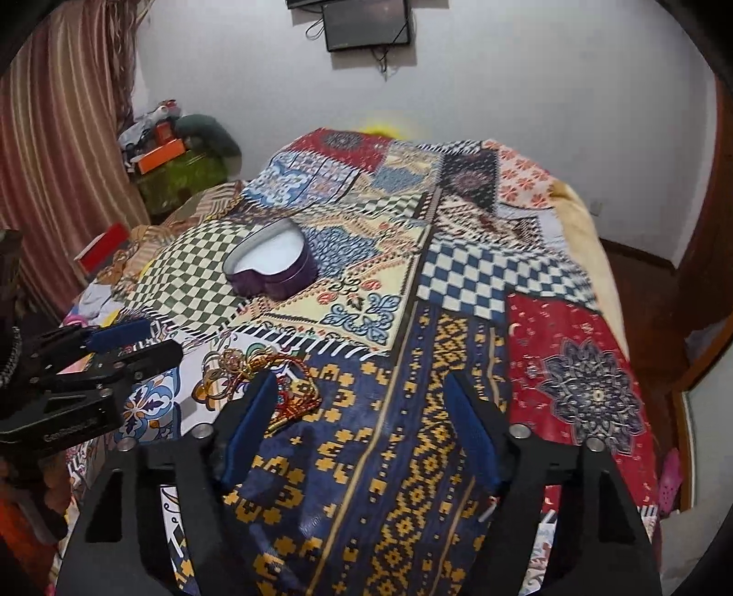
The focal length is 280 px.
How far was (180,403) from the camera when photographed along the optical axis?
0.532 ft

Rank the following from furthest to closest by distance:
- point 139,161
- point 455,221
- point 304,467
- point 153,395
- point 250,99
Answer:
1. point 250,99
2. point 139,161
3. point 455,221
4. point 153,395
5. point 304,467

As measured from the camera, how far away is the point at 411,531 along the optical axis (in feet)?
0.345

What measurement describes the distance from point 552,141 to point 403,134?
2.535 feet

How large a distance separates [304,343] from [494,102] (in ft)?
4.583

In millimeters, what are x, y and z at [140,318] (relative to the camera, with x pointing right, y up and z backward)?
(-167, -12, -172)

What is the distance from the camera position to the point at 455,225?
38.1 cm

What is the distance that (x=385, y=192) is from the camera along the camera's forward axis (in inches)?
21.97

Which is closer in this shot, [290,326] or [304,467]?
[304,467]

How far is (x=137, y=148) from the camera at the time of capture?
115.8 centimetres

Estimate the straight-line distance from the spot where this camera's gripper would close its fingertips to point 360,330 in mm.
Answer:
83

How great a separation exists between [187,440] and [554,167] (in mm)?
1623

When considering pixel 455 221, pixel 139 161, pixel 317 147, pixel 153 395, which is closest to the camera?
pixel 153 395

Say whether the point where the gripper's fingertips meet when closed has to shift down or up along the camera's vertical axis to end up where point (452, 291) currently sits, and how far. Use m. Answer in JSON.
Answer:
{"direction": "up", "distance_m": 0.047}

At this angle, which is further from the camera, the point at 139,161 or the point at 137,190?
the point at 137,190

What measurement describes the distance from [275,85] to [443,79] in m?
0.876

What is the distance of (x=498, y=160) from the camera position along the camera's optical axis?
56.0cm

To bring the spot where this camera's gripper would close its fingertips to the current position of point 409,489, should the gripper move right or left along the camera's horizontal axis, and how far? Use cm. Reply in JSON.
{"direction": "right", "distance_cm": 2.4}

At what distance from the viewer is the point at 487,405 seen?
0.284 feet

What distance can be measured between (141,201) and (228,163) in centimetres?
65.2

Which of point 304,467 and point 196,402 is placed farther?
point 196,402

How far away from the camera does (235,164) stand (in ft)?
5.188

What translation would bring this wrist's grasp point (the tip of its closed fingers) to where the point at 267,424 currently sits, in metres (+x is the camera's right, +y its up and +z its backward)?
(-0.035, -0.009, 0.033)

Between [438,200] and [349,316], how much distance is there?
0.301m

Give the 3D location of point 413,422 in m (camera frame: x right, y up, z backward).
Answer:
(0.032, -0.069, -0.150)

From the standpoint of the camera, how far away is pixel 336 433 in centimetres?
14.6

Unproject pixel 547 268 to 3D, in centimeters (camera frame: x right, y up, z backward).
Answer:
(21.7, 3.9, -26.9)
